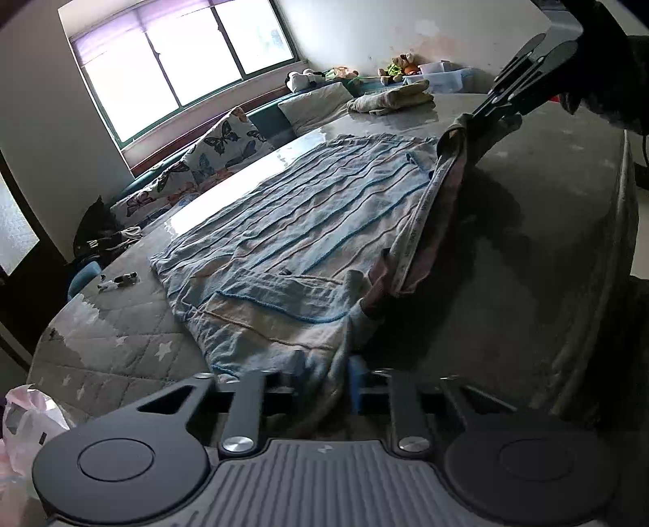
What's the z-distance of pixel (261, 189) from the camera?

Estimated at 0.467 meters.

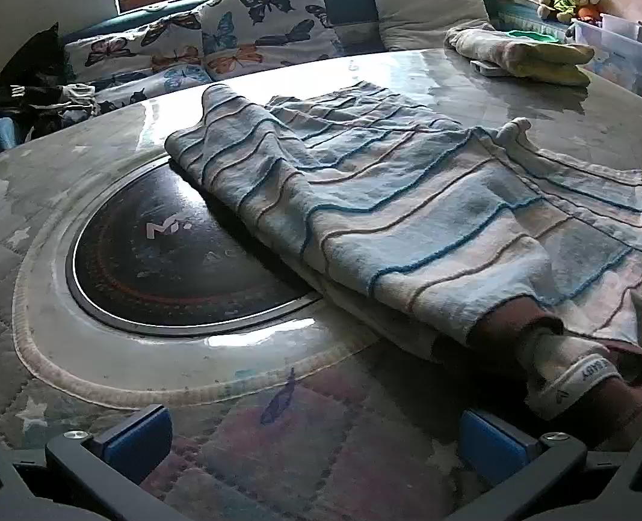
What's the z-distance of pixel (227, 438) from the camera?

Estimated at 0.176 meters.

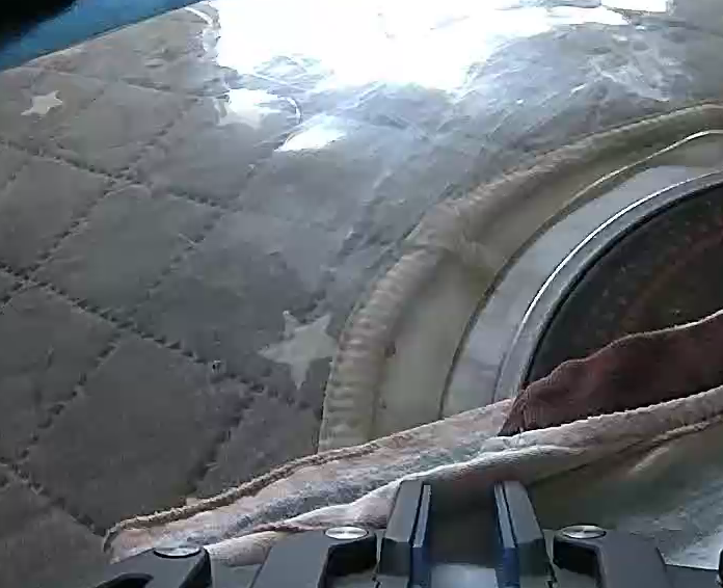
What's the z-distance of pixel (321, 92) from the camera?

Estimated at 0.301 meters.

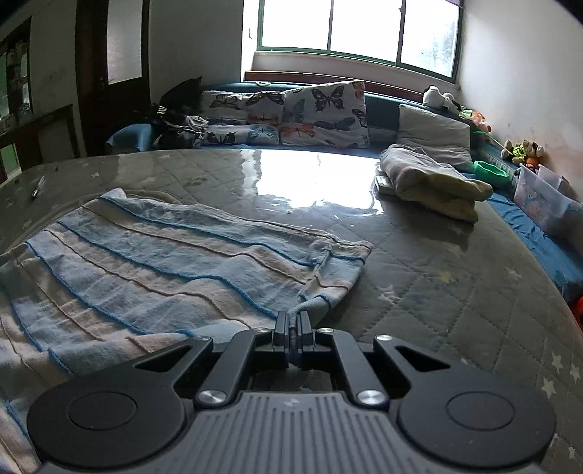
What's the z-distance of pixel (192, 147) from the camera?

Estimated at 1.407 meters.

